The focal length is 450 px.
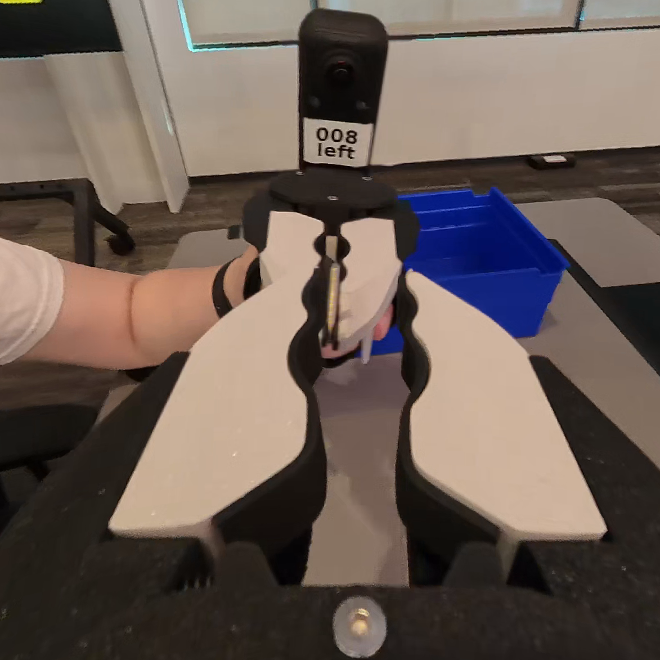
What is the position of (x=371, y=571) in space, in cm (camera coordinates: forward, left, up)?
(33.4, -3.2, -17.4)

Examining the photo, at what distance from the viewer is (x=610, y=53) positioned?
2.553 meters

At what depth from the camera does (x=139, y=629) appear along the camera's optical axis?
0.168 feet

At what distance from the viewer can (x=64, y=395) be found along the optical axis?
1.568m

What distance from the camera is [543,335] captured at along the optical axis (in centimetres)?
51.0

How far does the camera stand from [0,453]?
57.1 centimetres

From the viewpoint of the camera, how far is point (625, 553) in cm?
5.8

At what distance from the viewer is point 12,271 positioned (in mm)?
397

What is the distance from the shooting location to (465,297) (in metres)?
0.459

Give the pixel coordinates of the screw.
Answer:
[331, 300]

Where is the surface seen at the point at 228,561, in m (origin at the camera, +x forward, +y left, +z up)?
(0.060, 0.012, -0.029)
